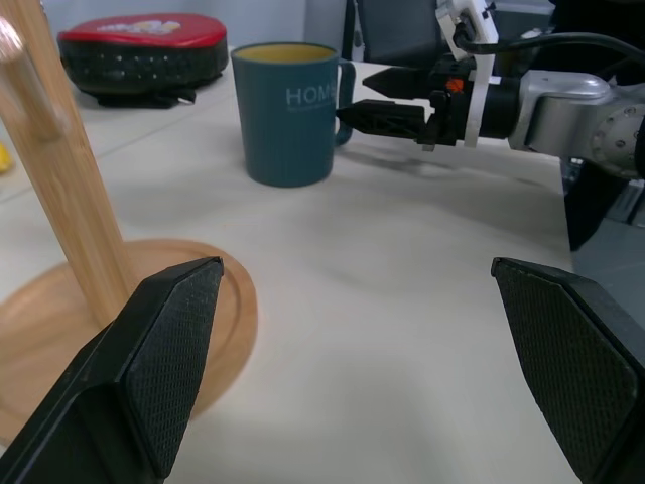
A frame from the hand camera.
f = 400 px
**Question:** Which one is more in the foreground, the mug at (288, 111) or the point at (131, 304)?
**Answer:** the point at (131, 304)

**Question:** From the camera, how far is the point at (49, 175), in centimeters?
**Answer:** 13.6 centimeters

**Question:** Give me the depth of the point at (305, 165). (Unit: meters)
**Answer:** 0.316 meters

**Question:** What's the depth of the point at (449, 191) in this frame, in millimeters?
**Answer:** 327 millimeters

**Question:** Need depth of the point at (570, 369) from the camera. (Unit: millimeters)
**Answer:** 71 millimeters

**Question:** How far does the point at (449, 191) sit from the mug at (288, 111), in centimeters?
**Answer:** 14.5 centimeters

